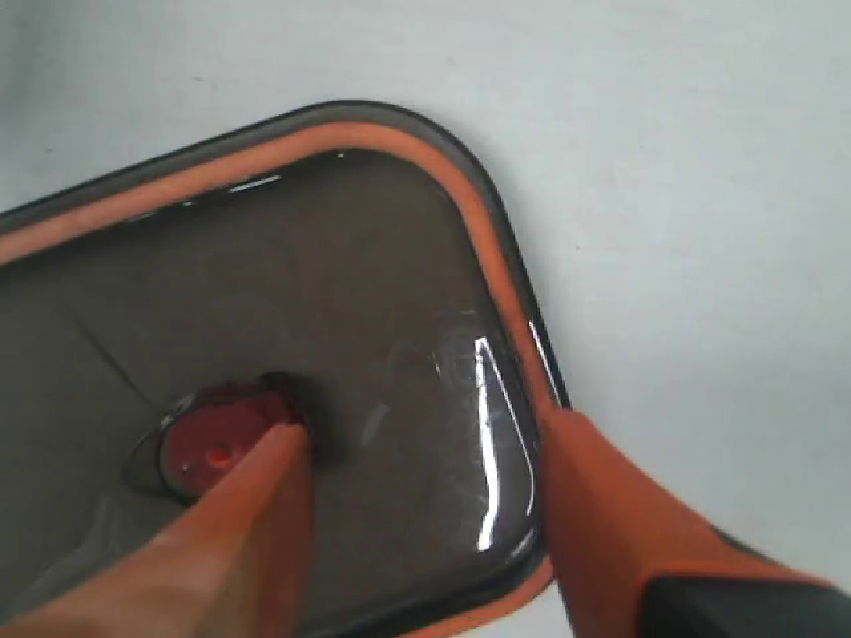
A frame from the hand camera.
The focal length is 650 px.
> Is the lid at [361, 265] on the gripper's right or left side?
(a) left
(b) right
(a)
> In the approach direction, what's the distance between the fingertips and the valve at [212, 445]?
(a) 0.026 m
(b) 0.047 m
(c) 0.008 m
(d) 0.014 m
(b)
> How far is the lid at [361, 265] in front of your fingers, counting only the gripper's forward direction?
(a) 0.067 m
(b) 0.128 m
(a)
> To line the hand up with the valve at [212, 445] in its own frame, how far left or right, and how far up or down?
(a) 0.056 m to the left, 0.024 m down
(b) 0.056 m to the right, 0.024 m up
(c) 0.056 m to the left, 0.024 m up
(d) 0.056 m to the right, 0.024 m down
(a)
